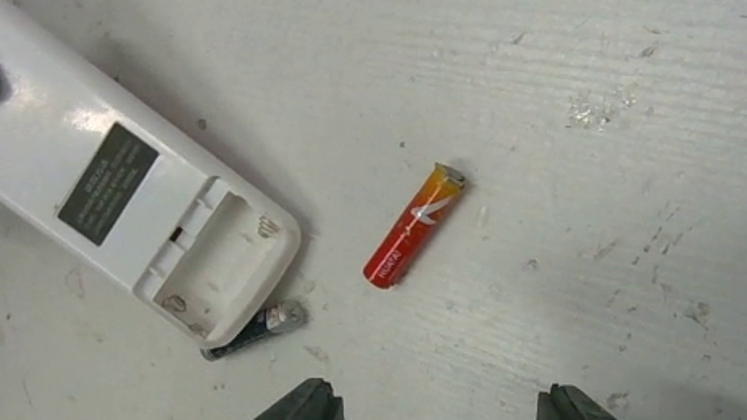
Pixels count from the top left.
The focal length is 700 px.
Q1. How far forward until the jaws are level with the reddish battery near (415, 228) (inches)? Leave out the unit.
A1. 2.8

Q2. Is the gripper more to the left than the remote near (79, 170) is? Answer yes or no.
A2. No.

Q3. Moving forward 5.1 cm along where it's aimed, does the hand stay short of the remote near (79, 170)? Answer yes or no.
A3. Yes.

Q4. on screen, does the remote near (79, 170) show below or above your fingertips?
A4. Above.

